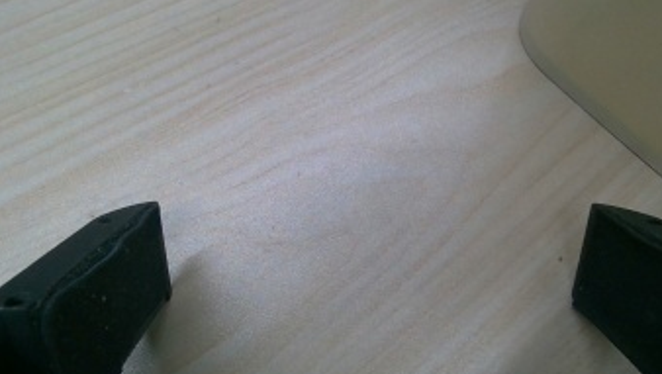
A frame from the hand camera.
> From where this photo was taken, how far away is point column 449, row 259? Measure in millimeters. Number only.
114
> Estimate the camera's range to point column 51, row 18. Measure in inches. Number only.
5.7
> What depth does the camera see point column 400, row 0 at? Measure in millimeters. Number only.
155
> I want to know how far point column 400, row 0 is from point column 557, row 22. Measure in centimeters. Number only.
5.4
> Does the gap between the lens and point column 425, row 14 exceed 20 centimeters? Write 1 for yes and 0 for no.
0
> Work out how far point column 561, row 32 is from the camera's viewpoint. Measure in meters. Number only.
0.128
